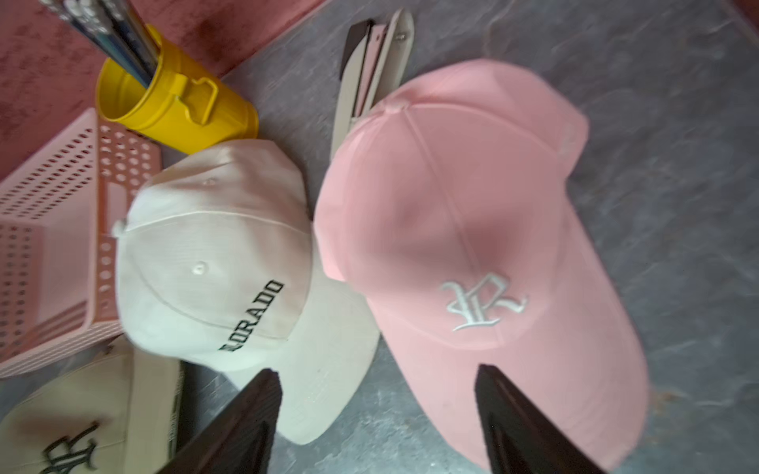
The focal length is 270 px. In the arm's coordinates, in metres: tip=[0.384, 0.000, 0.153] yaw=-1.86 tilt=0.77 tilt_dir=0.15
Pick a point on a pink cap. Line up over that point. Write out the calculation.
Pink cap: pixel (472, 230)
Where the gripper would land: (441, 333)
Offset right in the image ~ 0.035 m
Offset up in the image ~ 0.059 m
Image right, in the arm's axes = (cos(yaw), sin(yaw)) = (cos(-1.86), sin(-1.86)) = (-0.285, -0.958)
Image up, in the arm's axes = (-sin(yaw), cos(yaw)) = (0.958, -0.285)
Move = offset right * image right + offset up * image up = 0.035 * (-0.285, -0.958) + 0.059 * (0.958, -0.285) = (0.047, -0.050) m
New position = tip + move = (0.384, 0.000) + (0.047, -0.050) = (0.431, -0.050) m
Length of the move = sqrt(0.047**2 + (-0.050)**2) = 0.069 m
Lined up before moving (within 0.02 m)? 0.069 >= 0.02, so no
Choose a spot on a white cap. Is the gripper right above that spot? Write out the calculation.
White cap: pixel (213, 255)
Where the gripper would land: (441, 333)
Offset right in the image ~ -0.141 m
Offset up in the image ~ 0.054 m
Image right, in the arm's axes = (cos(yaw), sin(yaw)) = (cos(-1.86), sin(-1.86)) = (-0.285, -0.958)
Image up, in the arm's axes = (-sin(yaw), cos(yaw)) = (0.958, -0.285)
Move = offset right * image right + offset up * image up = -0.141 * (-0.285, -0.958) + 0.054 * (0.958, -0.285) = (0.092, 0.120) m
New position = tip + move = (0.384, 0.000) + (0.092, 0.120) = (0.476, 0.120) m
Length of the move = sqrt(0.092**2 + 0.120**2) = 0.151 m
Lined up (within 0.02 m)? 0.151 >= 0.02, so no
